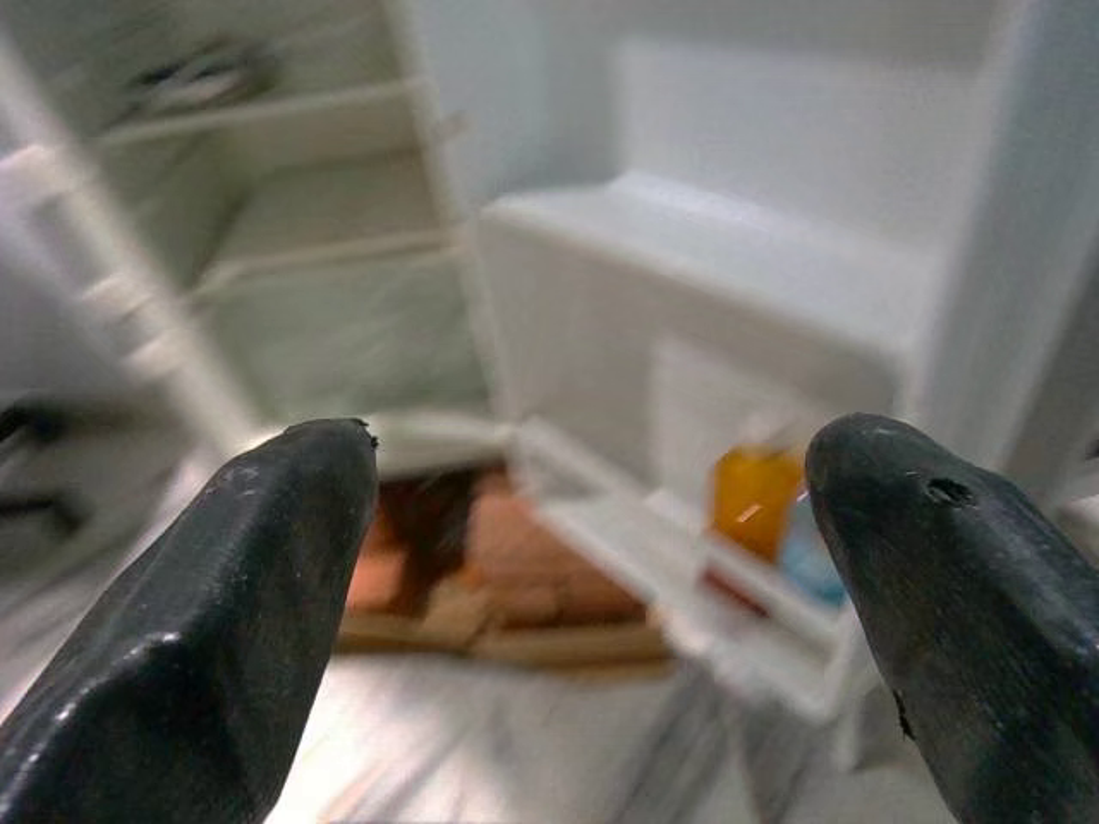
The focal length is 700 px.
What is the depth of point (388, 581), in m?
0.958
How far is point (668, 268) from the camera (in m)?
0.408
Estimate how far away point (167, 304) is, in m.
0.755
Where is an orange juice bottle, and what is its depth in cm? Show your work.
Location: (758, 476)
Opposite edges: (736, 542), (769, 439)
Span in the image = √((769 − 736)² + (542 − 439)²) = 108 px
True span ≈ 8.0 cm
Depth = focal length × true span / span in the image = 700 × 8.0 / 108 = 51.9 cm
